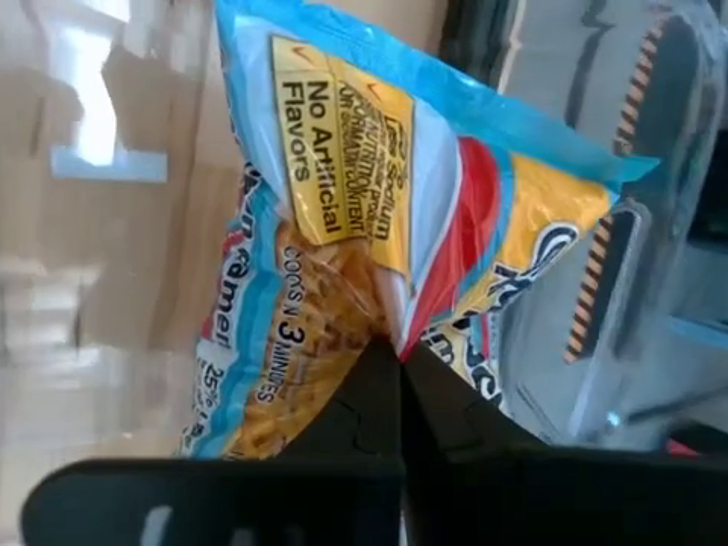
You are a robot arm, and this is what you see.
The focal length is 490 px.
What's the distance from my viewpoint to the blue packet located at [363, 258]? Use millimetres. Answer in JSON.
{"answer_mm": 101}
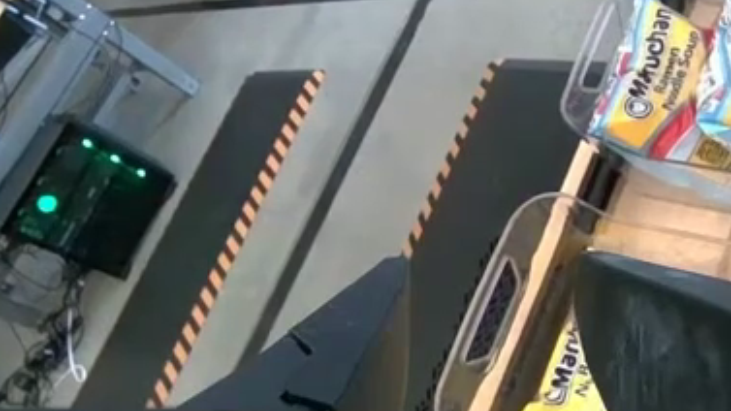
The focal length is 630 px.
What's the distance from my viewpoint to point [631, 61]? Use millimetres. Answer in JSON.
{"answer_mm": 442}
